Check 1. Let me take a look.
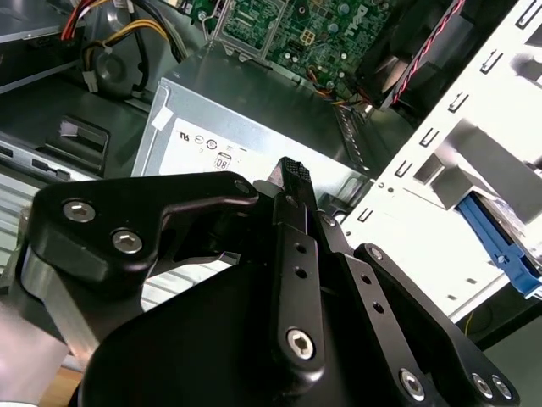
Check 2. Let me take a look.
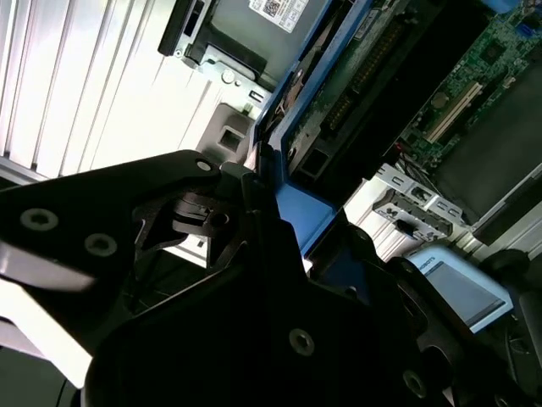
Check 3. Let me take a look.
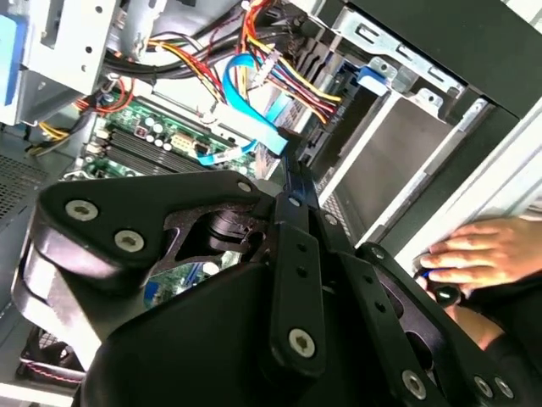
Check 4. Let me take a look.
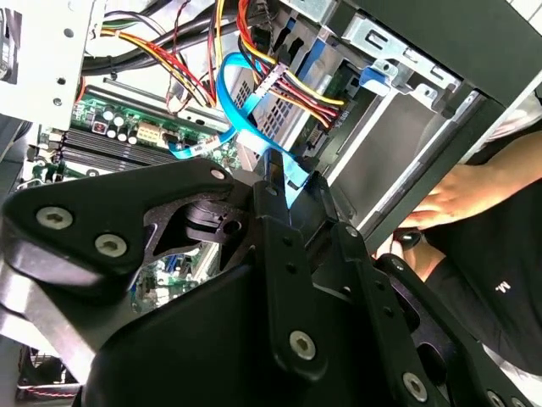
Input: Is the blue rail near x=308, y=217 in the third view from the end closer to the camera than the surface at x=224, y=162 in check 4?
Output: yes
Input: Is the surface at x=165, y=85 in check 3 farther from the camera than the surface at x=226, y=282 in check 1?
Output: yes
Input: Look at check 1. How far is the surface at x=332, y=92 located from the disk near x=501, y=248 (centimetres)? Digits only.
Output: 21
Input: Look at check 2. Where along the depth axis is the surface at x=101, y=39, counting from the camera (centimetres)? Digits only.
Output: 40
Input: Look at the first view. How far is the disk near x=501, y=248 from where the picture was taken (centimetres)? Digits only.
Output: 29
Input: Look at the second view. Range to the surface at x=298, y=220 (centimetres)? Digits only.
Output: 13
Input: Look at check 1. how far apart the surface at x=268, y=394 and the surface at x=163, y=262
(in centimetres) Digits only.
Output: 5
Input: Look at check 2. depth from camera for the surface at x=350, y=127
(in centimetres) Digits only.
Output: 12
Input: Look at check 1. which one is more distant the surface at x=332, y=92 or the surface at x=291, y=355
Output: surface at x=332, y=92
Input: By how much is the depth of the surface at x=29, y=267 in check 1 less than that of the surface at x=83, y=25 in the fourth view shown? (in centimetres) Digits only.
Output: 6
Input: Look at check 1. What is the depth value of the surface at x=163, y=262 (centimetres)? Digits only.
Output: 9
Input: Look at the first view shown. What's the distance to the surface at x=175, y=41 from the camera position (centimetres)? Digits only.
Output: 29
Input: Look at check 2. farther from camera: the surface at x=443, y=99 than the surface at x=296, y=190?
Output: yes
